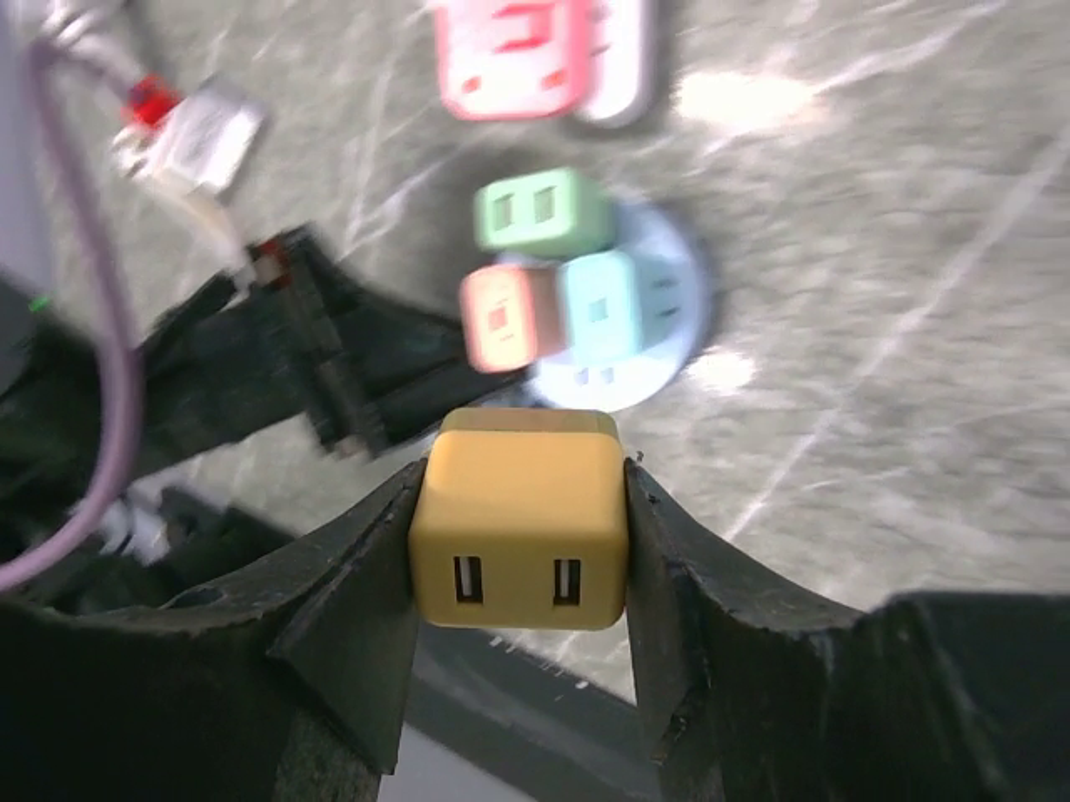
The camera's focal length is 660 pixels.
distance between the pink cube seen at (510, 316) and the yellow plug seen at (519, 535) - 16.3 cm
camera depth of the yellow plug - 11.6 cm
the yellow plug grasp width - 3.8 cm
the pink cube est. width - 4.0 cm
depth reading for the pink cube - 26.8 cm
